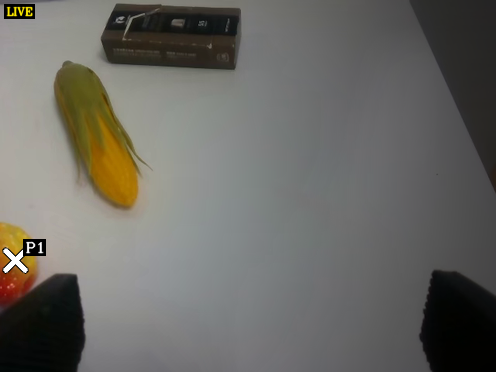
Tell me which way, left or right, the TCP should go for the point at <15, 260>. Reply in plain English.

Left, that's it.

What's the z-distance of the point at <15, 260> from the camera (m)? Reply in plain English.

That's 0.330 m.

